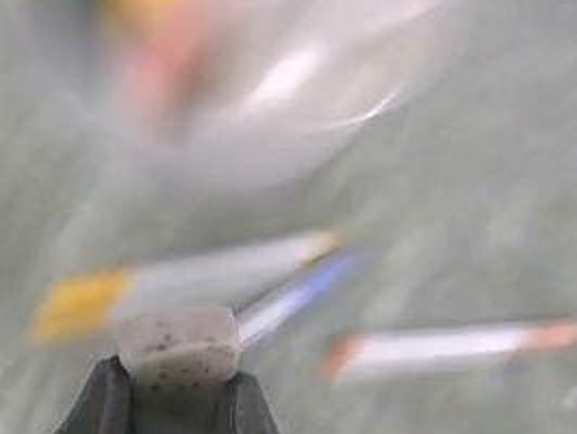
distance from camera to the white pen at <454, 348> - 39 cm
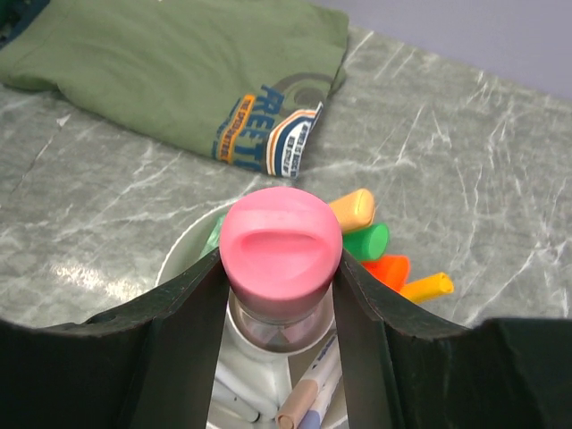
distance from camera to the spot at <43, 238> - 30 cm
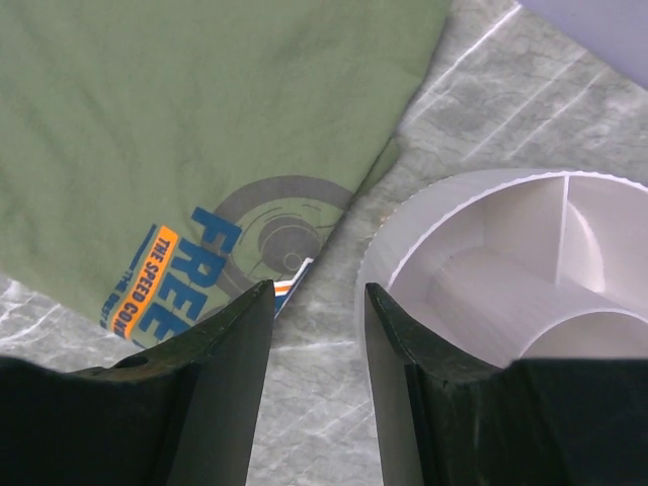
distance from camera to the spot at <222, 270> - 22 cm
